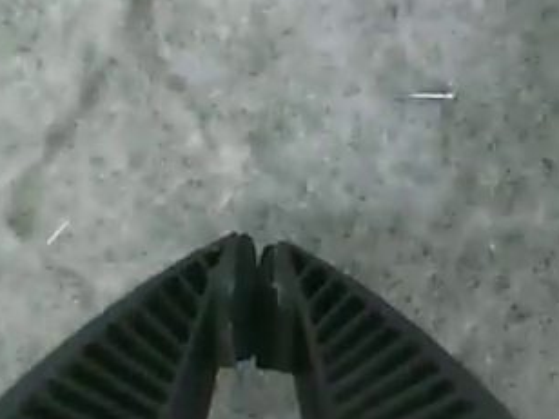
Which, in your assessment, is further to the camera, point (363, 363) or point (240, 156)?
point (240, 156)

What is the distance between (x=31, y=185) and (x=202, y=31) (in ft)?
0.115

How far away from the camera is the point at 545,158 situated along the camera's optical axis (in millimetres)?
141

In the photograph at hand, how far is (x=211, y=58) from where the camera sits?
5.10 inches

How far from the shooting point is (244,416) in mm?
134

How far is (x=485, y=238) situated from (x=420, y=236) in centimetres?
1.2

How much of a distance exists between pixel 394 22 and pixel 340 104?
0.017m

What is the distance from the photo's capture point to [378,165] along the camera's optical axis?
0.445 feet

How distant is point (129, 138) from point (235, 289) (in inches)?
1.18

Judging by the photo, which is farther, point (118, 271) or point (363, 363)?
point (118, 271)

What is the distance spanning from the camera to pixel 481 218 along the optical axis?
13.9 cm

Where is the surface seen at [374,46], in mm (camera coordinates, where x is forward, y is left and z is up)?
(134, -16, 27)

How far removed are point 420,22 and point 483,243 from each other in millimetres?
39

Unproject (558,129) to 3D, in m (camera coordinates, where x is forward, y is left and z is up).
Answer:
(0.141, -0.049, 0.014)

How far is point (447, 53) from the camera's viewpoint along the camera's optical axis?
13.6cm

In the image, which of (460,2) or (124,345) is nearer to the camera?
(124,345)

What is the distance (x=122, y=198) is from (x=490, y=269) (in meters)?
0.063

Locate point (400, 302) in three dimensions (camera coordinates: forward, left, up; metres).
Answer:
(0.138, -0.020, -0.015)

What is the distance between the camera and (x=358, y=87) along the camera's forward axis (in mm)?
134

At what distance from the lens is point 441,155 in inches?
5.41

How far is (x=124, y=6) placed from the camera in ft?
0.416
